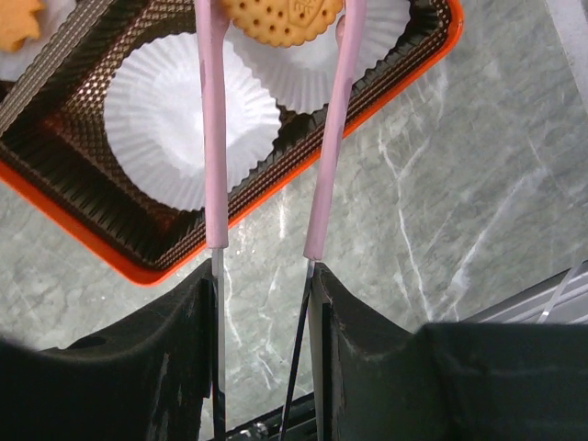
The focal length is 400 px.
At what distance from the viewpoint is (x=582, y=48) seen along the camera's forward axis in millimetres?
231

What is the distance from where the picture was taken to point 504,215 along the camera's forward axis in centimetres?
26.2

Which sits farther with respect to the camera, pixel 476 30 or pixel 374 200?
pixel 374 200

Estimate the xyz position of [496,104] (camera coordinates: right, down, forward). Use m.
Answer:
(0.115, -0.066, 0.228)

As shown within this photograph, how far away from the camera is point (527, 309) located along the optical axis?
0.300 m

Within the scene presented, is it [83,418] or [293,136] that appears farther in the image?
[293,136]

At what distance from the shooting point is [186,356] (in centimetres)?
8.9

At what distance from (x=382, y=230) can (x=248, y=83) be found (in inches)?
5.05

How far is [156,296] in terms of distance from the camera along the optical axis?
0.947 ft

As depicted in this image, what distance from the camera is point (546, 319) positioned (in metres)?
0.298

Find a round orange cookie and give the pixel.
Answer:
[281,16]

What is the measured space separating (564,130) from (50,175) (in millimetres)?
287

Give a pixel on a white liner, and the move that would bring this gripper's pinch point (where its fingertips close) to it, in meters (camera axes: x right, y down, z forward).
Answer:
[299, 77], offset (0.013, -0.092, 0.057)

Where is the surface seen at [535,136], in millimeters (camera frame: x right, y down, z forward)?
(142, -50, 238)

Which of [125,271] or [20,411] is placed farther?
[125,271]

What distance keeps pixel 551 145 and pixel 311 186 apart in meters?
0.145

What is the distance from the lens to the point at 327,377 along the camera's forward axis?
0.088 metres

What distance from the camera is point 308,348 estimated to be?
1.035 ft

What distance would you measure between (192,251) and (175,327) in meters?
0.130
